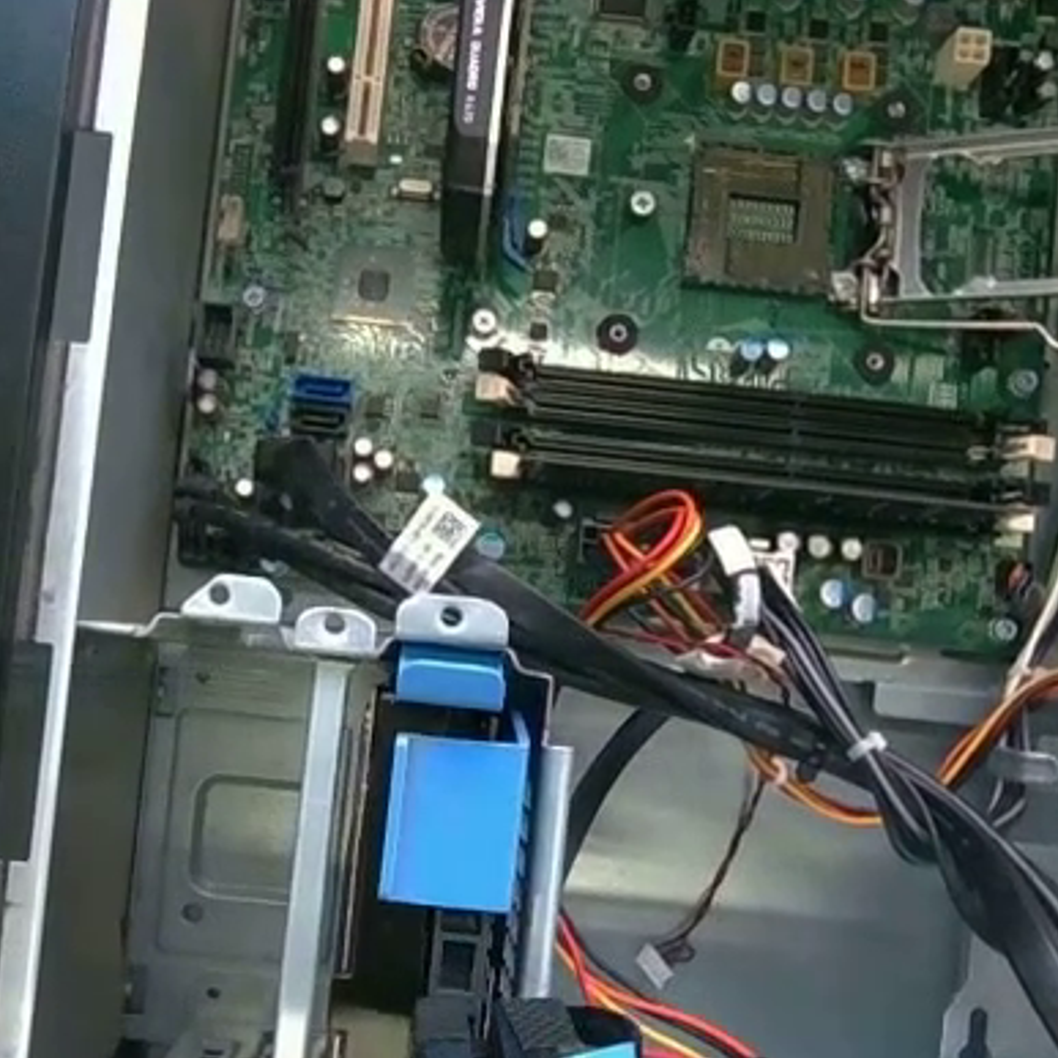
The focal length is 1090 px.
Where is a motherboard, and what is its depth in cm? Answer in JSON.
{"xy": [564, 236], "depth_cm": 31.3}
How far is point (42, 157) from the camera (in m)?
0.154
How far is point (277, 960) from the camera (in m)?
0.318
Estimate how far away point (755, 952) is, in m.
0.324
